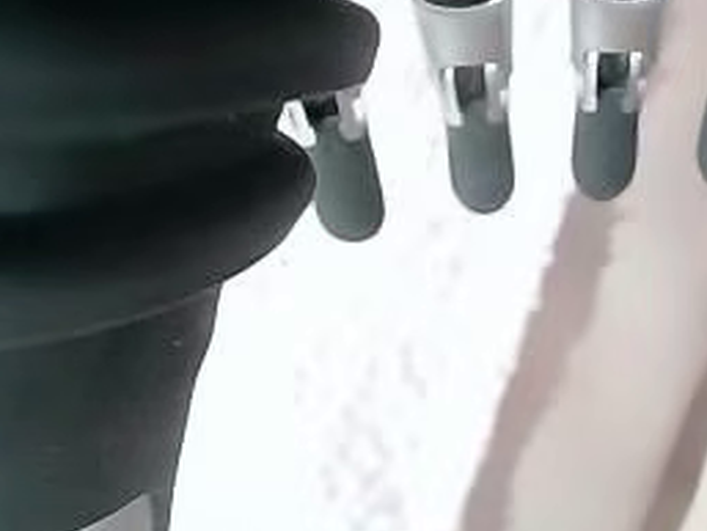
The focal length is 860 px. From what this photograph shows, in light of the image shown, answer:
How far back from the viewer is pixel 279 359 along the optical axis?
0.252 meters

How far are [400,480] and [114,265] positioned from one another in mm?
204

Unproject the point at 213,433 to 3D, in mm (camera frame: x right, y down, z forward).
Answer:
(-38, 47, 251)

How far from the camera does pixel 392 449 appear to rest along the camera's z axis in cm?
25.0

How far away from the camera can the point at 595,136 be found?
0.163 meters

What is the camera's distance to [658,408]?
0.286 meters

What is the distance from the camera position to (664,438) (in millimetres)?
293

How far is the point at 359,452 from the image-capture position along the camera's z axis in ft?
0.821

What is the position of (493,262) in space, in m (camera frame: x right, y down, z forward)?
(0.040, -0.001, 0.248)

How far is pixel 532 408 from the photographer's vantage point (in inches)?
10.06

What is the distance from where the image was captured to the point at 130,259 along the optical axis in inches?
2.31

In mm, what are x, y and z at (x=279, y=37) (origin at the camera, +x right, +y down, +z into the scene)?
(-5, -15, 62)

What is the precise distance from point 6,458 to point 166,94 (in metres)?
0.026

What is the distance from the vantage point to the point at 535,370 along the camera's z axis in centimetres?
25.3
